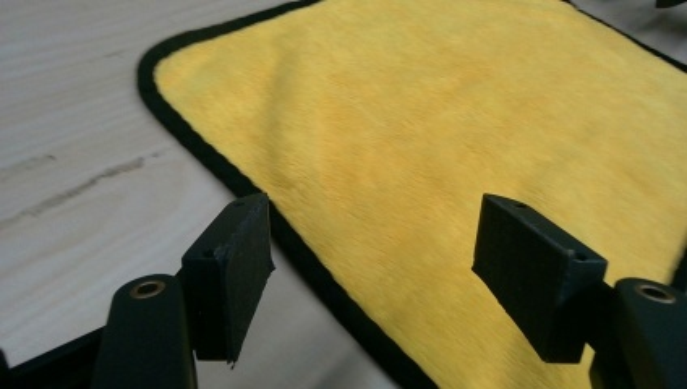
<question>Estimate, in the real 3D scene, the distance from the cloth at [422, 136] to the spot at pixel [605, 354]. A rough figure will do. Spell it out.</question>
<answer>Sixteen centimetres</answer>
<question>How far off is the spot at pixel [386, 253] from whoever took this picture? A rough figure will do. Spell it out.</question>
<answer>Sixteen centimetres</answer>
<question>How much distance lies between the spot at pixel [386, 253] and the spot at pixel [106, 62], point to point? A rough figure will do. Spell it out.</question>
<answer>Nineteen centimetres</answer>
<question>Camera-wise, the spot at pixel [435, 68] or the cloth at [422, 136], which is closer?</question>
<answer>The cloth at [422, 136]</answer>
